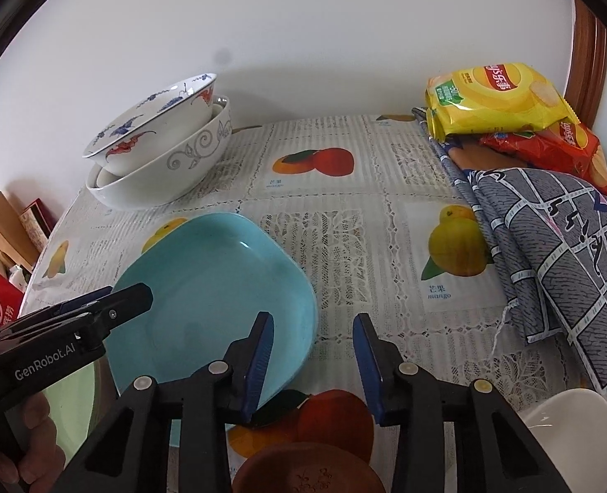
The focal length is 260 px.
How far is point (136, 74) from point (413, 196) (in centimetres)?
43.1

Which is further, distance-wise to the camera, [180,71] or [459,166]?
[180,71]

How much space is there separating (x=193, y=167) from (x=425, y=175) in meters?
0.224

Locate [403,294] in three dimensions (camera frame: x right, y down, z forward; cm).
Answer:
(6.6, 3.1, 15.7)

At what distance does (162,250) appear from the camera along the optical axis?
0.180 m

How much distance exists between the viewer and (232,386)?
71 millimetres

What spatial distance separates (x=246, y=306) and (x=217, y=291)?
0.027 metres

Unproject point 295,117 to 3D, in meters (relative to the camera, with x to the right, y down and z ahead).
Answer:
(-0.013, -0.190, 0.344)

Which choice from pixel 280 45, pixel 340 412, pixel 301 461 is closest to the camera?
pixel 301 461

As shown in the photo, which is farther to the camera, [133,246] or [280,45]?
[280,45]

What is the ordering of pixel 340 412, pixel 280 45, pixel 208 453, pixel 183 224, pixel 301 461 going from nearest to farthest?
pixel 208 453 < pixel 301 461 < pixel 340 412 < pixel 183 224 < pixel 280 45

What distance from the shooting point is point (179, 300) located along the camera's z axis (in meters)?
0.172

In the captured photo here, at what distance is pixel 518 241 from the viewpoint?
4.82 inches

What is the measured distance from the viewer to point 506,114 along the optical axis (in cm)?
17.2

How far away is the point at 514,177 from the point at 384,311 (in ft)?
0.490

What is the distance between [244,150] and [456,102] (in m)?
0.255

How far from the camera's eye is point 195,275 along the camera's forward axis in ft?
0.593

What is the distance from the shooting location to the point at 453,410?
58mm

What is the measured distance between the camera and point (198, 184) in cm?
27.2

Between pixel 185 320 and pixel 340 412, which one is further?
pixel 185 320

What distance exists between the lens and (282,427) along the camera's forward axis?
11.8 cm

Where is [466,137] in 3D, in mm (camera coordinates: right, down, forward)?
(194, -134, 241)

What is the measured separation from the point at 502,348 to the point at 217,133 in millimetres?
297
